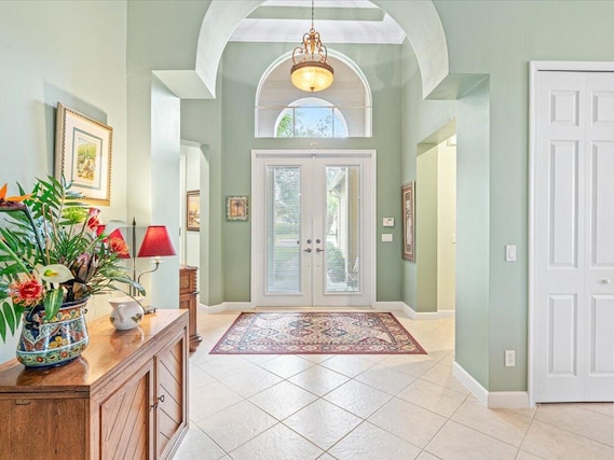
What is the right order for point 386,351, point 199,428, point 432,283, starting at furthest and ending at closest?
point 432,283, point 386,351, point 199,428

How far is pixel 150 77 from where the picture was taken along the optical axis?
8.12 ft

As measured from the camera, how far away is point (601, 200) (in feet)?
7.89

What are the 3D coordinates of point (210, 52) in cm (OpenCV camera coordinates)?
(-78, -144, 269)

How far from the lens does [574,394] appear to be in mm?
2443

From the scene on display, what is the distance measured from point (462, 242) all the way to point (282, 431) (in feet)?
6.86

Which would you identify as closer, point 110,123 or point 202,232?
point 110,123

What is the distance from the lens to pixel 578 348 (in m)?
2.43

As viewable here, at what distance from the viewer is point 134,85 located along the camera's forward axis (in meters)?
2.47

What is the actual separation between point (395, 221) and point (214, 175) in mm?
2955

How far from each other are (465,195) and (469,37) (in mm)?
1227

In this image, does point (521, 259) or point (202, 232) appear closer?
point (521, 259)

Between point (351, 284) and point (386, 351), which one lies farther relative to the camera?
point (351, 284)

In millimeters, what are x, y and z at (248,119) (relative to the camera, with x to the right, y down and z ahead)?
(-920, -1766, 5263)

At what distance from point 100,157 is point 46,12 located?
78 centimetres

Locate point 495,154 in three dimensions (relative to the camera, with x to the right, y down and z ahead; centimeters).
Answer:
(143, -57, 245)

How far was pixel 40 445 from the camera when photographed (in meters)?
1.19

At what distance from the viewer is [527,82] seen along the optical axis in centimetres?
244

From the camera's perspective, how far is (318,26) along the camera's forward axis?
16.7 ft

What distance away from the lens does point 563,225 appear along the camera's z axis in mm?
2421

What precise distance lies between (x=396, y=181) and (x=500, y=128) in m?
2.82

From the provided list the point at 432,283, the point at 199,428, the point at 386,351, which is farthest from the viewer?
the point at 432,283

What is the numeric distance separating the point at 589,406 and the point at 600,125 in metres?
2.11
